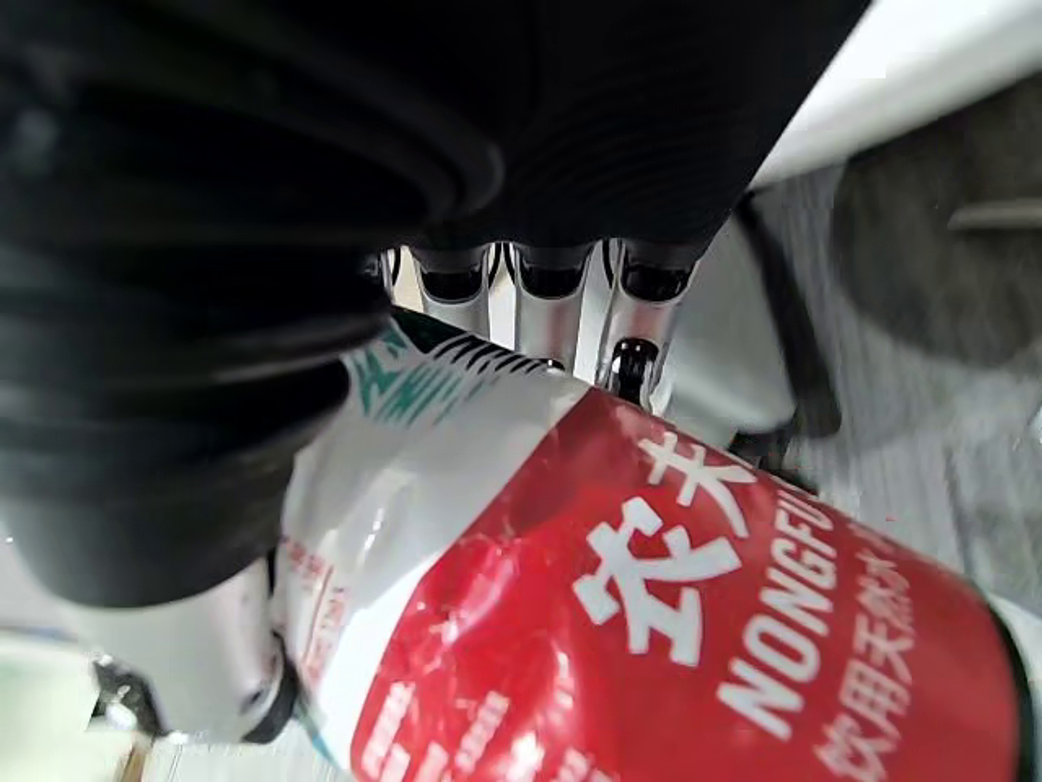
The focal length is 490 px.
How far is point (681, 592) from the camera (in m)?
0.07
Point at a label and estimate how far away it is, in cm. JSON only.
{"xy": [653, 611], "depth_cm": 6.5}
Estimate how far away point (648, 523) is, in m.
0.07
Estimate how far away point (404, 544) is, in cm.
7.5
